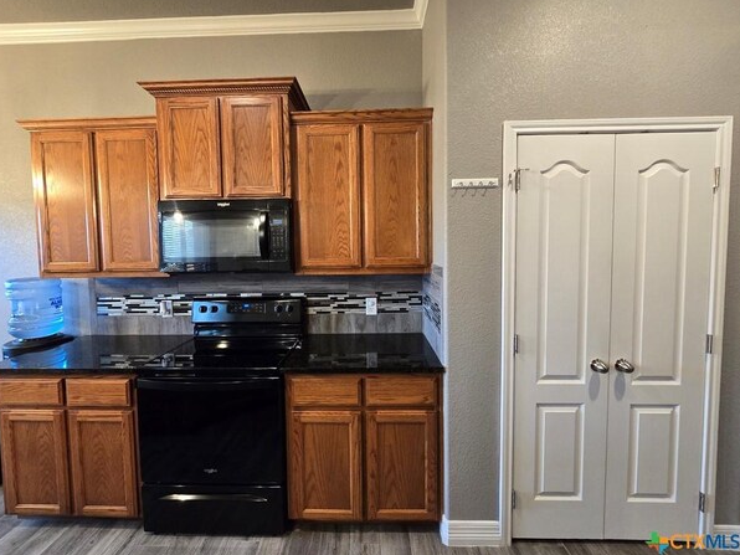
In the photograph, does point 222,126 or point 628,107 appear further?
point 222,126

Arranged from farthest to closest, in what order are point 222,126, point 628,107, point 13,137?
point 13,137, point 222,126, point 628,107

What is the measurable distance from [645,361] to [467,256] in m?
1.02

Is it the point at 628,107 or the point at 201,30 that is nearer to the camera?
the point at 628,107

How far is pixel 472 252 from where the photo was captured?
1.89m

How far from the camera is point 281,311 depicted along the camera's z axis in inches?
100

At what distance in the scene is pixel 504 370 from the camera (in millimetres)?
1917

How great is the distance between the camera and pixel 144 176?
230 cm

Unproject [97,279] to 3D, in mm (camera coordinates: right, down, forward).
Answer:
(-1942, 16, 2680)

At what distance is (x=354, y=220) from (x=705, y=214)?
175cm

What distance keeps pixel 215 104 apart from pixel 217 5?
2.58ft

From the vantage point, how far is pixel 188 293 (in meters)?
2.67

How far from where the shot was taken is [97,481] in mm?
2031

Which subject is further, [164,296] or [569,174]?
[164,296]

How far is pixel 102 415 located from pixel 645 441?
2789 mm

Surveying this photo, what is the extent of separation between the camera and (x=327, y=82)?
2.59m

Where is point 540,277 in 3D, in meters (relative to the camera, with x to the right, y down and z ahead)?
(0.83, 0.00, 1.90)

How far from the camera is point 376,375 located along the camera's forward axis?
1974 mm

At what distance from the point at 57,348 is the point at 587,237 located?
318 cm

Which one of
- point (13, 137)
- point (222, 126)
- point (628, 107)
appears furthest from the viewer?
point (13, 137)

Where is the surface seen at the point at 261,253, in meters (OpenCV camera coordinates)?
(-0.63, -0.14, 2.21)

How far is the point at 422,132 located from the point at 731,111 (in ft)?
4.76

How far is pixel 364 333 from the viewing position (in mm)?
2678
